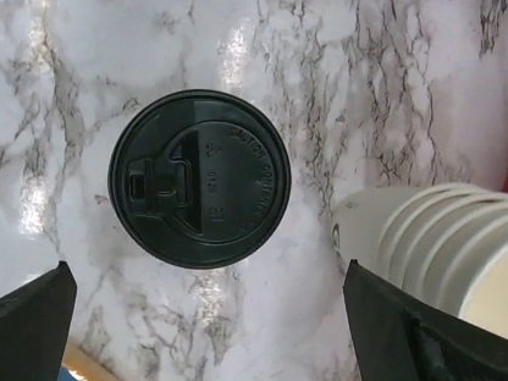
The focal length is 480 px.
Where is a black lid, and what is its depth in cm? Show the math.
Pixel: (200, 172)
Edge pixels: (109, 179), (290, 179)
Apparent size = 290 − 109 = 181 px
Physical size ≈ 8.9 cm
Depth = focal length × physical size / apparent size = 480 × 8.9 / 181 = 23.6 cm
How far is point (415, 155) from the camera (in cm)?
36.4
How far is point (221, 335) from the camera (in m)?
0.37
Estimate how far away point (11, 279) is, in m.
0.34
